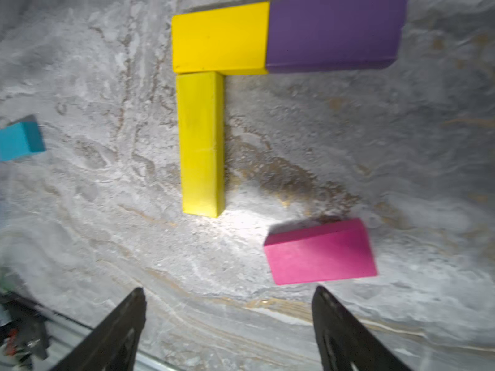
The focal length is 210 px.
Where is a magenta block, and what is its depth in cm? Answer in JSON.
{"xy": [319, 252], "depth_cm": 12.5}
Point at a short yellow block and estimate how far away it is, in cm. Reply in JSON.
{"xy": [219, 37], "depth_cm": 12.2}
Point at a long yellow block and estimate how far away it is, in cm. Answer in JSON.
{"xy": [201, 144], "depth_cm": 14.1}
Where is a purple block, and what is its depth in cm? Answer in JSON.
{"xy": [333, 31], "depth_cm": 10.1}
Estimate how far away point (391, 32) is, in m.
0.09
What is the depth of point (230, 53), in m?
0.12
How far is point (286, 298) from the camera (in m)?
0.16
